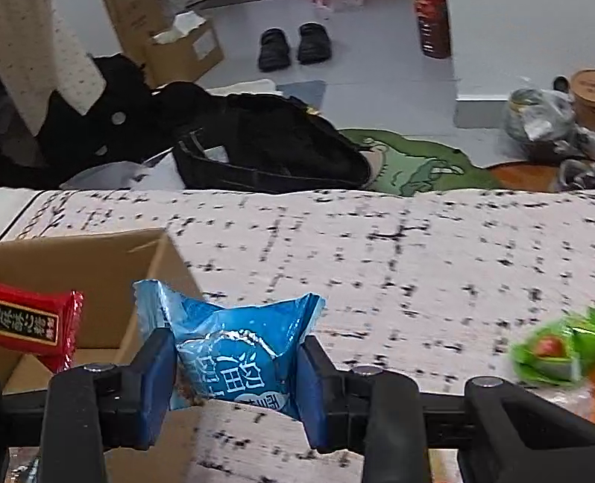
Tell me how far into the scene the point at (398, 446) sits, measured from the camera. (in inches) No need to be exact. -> The depth is 3 in.
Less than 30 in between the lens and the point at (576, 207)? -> yes
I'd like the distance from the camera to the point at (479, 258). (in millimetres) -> I'd say 353 mm.
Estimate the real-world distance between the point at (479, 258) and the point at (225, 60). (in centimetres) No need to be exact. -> Approximately 190 cm.
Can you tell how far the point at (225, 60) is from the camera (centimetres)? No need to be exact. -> I'd say 207 cm.
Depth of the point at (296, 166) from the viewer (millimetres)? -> Around 1120 mm.
